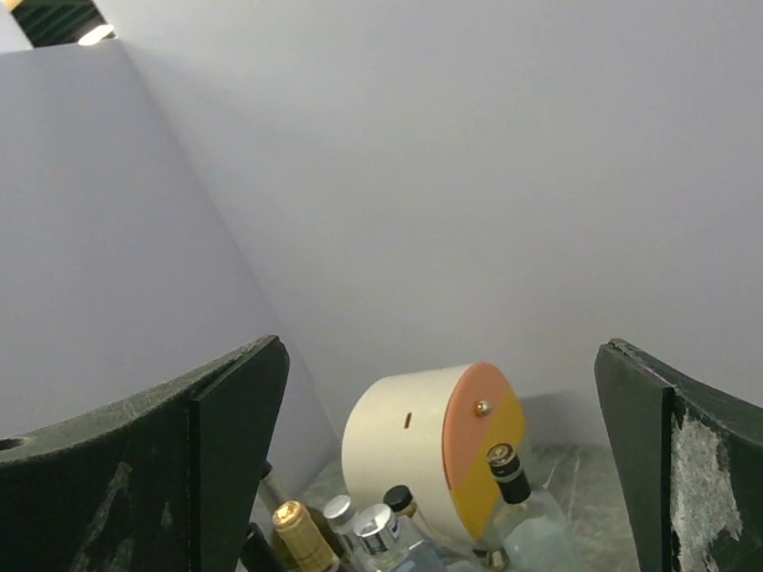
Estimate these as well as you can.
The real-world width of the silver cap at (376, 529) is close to 3.3 centimeters.
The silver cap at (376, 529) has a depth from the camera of 42.5 centimeters.
